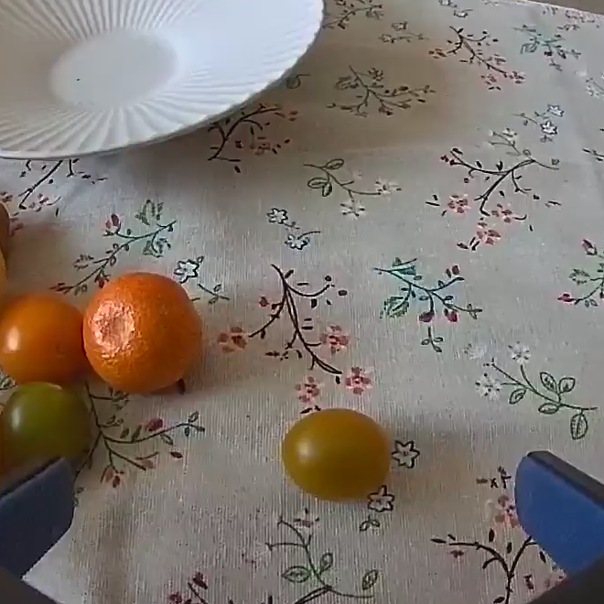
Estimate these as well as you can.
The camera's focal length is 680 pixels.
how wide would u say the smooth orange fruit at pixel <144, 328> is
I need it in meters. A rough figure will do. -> 0.04m
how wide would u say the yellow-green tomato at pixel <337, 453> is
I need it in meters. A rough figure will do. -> 0.03m
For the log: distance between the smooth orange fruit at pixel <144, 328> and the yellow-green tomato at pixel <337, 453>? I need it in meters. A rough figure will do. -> 0.07m
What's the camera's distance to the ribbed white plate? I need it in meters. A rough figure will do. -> 0.34m
